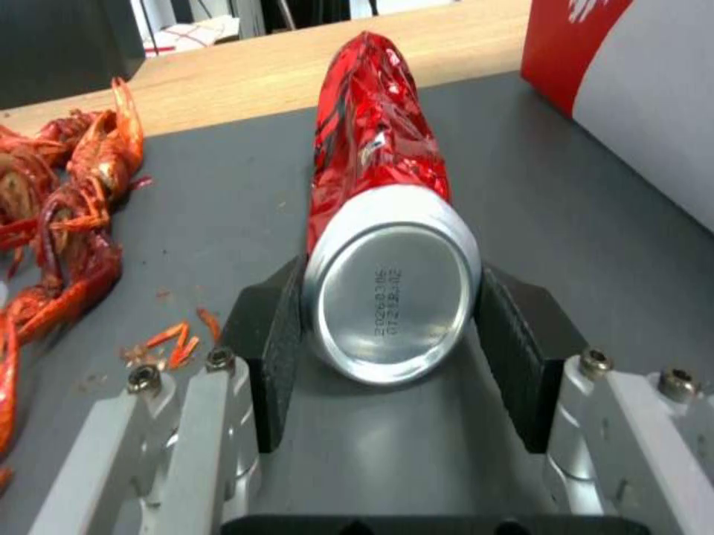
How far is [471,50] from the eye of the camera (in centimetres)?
35.3

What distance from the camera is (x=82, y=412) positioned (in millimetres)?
133

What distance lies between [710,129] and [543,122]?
102 mm

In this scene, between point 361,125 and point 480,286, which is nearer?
point 480,286

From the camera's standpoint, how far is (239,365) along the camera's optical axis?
0.082 metres

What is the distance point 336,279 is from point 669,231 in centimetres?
15.3

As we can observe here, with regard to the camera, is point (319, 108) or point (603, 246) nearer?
point (603, 246)

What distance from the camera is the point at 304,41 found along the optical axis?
44.4 cm

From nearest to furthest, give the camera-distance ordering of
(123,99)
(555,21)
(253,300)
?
(253,300) → (555,21) → (123,99)

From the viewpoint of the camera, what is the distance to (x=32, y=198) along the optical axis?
0.208 m

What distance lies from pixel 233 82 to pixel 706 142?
14.55 inches

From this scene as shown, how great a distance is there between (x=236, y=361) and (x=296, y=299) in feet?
0.101

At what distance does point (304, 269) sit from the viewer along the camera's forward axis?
0.121 metres

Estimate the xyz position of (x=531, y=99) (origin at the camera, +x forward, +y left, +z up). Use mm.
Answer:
(259, -126, 94)

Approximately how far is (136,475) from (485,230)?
0.500 feet

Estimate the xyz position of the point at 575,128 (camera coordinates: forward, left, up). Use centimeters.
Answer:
(22.5, -13.7, 6.8)

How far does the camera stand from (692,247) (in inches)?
5.87

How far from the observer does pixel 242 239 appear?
7.52 inches

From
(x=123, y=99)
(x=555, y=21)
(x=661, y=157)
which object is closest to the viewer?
(x=661, y=157)

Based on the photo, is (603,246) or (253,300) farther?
(603,246)

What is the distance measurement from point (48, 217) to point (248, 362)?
163mm

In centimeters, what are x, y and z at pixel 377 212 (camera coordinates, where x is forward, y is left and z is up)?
(10.2, -0.6, 1.2)

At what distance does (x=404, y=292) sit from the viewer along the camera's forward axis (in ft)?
0.364
